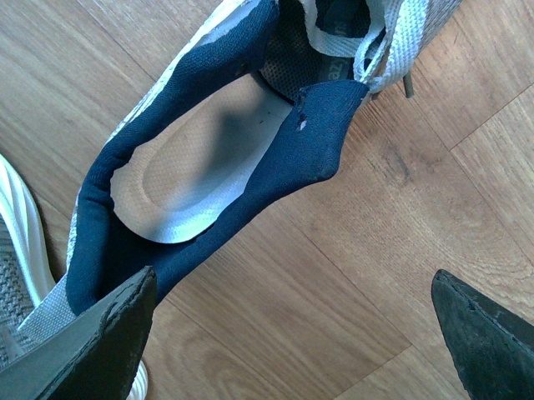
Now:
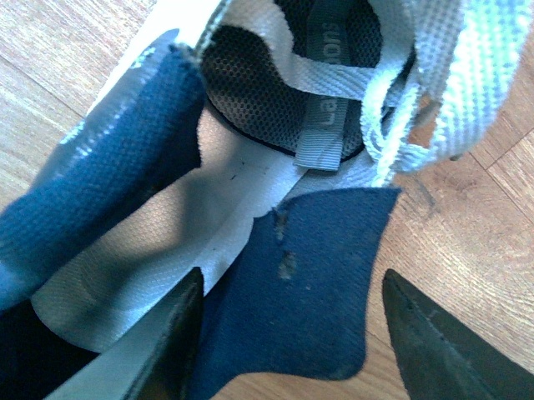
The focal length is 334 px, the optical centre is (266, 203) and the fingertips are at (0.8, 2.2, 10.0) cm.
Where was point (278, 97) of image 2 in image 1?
[302, 64]
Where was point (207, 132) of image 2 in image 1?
[246, 87]
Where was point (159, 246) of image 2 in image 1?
[197, 166]
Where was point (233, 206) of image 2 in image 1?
[258, 143]
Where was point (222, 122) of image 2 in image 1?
[258, 81]
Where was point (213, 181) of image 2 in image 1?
[245, 122]
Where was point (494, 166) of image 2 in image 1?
[455, 148]
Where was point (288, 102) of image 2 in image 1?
[308, 68]
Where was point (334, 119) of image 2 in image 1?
[339, 77]
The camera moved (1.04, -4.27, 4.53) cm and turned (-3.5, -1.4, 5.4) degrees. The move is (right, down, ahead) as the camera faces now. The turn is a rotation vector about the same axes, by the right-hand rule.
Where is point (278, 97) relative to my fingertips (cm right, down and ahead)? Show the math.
Match in image 1: (302, 64)
Lens distortion: small
Corrected for the turn = (302, 64) rotated by (3.5, 1.4, -5.4) degrees = (297, 36)
Parallax in y = 36 - 97 = -61 px
Pixels from centre = 36 - 203 = -167 px
Depth = (focal length × move down - pixels from centre × move ahead) / parallax = (334 × (-4.27) - (-167) × 4.53) / (-61) = (-1426.18 - (-756.51)) / (-61) = -669.67 / (-61) = 11.0 cm
Right of the camera = (x - centre x) × depth / focal length = (278 - 266) × 11.0 / 334 = 0.4 cm
Down from the camera = (y - centre y) × depth / focal length = (97 - 203) × 11.0 / 334 = -3.5 cm
Offset = (right, down, depth) - fingertips = (0.4, -3.5, 11.0) - (0.8, 2.2, 10.0) = (-0.4, -5.7, 1.0) cm
Would the fingertips close on that exact spot? no
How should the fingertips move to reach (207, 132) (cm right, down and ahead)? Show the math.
Match in image 1: (246, 87)
Lens distortion: small
Corrected for the turn = (246, 87) rotated by (3.5, 1.4, -5.4) degrees = (242, 66)
Parallax in y = 66 - 132 = -66 px
Pixels from centre = 66 - 203 = -137 px
Depth = (focal length × move down - pixels from centre × move ahead) / parallax = (334 × (-4.27) - (-137) × 4.53) / (-66) = (-1426.18 - (-620.61)) / (-66) = -805.57 / (-66) = 12.2 cm
Right of the camera = (x - centre x) × depth / focal length = (207 - 266) × 12.2 / 334 = -2.2 cm
Down from the camera = (y - centre y) × depth / focal length = (132 - 203) × 12.2 / 334 = -2.6 cm
Offset = (right, down, depth) - fingertips = (-2.2, -2.6, 12.2) - (0.8, 2.2, 10.0) = (-3.0, -4.8, 2.2) cm
Would the fingertips close on that exact spot? no
